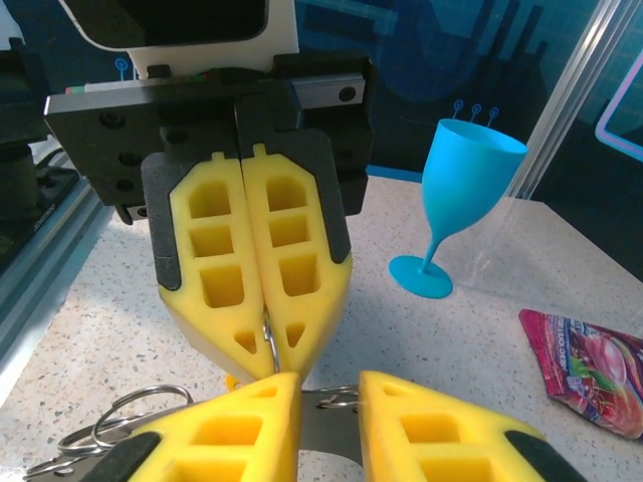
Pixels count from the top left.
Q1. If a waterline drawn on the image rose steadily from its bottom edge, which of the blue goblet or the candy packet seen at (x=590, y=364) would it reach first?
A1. The candy packet

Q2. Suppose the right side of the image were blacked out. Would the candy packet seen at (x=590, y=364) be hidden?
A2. Yes

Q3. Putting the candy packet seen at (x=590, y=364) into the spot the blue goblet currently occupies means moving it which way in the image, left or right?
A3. Left

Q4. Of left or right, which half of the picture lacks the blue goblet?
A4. Left

